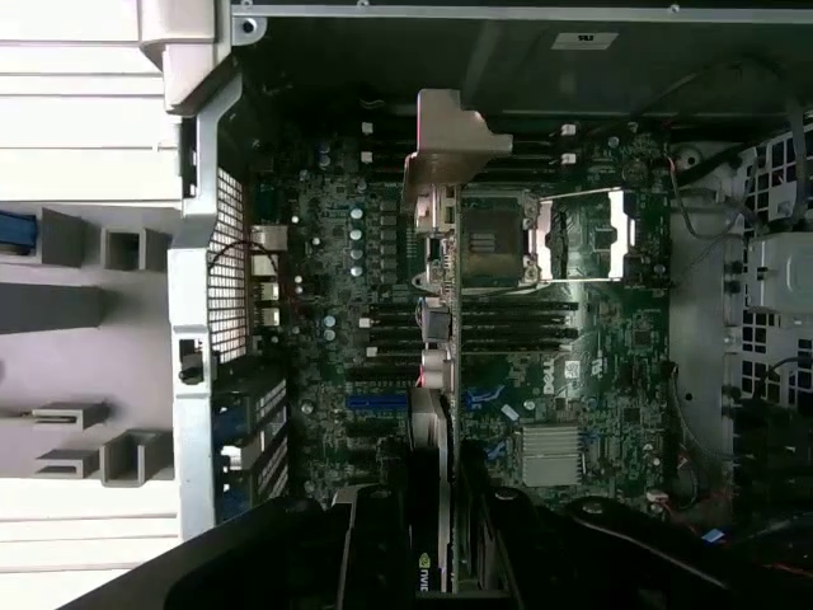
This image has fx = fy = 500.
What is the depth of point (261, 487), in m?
0.280
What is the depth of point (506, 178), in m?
0.365
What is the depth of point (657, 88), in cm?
31.4
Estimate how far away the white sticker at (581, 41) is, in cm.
25.9
